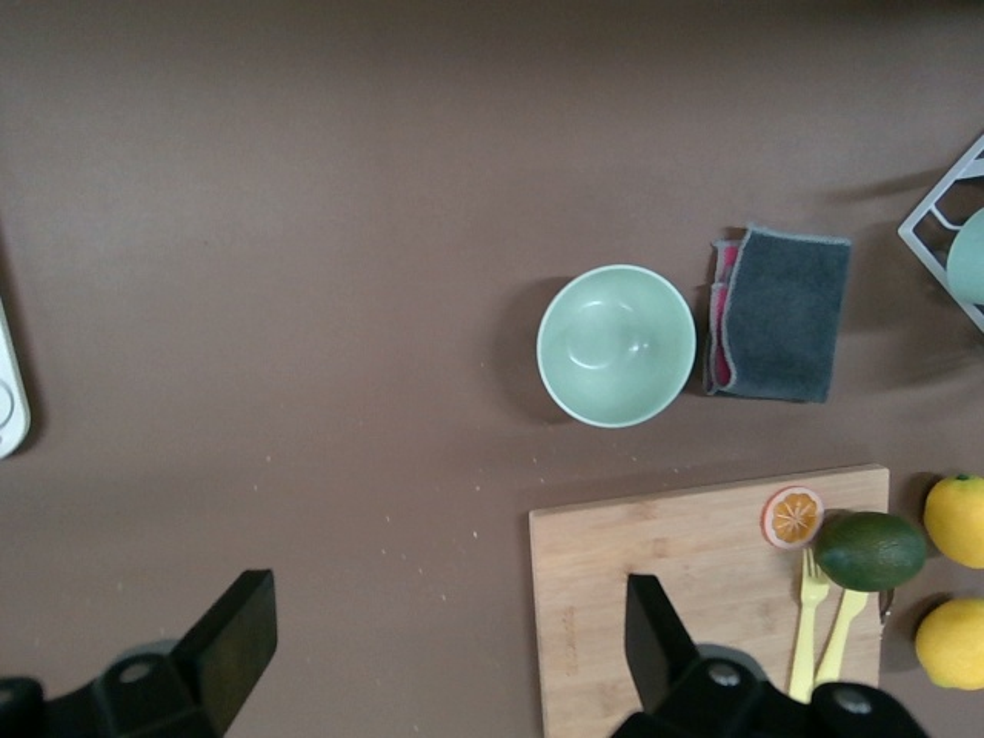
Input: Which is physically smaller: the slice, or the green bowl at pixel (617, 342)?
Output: the slice
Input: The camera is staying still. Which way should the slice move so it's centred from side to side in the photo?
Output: left
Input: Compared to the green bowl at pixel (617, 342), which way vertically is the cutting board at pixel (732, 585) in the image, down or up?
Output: down
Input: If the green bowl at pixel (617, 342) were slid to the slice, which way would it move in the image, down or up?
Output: down
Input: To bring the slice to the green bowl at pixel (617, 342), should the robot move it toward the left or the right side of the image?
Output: left
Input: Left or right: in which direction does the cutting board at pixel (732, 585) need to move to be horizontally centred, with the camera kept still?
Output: left
